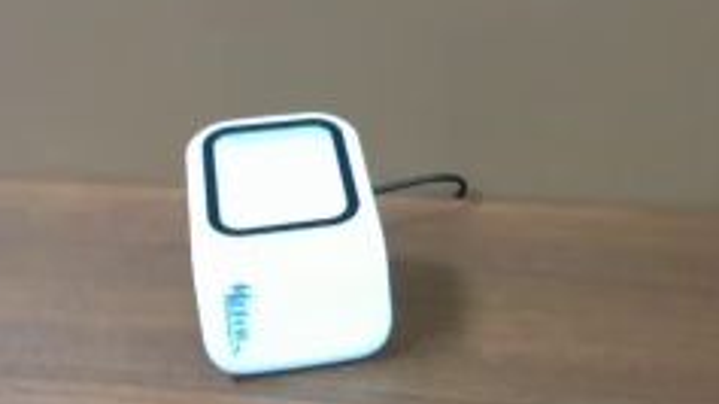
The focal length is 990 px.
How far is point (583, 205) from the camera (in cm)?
64.4
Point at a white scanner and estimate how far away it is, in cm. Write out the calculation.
Position in the image: (289, 250)
Edge pixels: (193, 253), (380, 230)
Span in pixels = sqrt((380 - 193)**2 + (253 - 230)**2) = 188 px
True span ~ 8.8 cm
Distance = focal length * true span / span in pixels = 990 * 8.8 / 188 = 46.3 cm
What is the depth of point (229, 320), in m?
0.460
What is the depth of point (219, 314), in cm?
45.8
